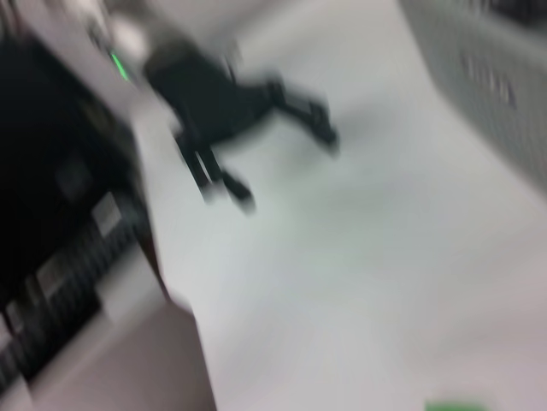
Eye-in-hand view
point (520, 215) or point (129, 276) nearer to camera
point (520, 215)
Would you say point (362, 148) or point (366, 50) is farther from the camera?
point (366, 50)
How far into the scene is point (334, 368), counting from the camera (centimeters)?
36.1
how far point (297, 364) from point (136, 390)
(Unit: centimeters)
46.7
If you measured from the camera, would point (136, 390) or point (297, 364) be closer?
point (297, 364)
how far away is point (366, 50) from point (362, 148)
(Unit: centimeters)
16.3
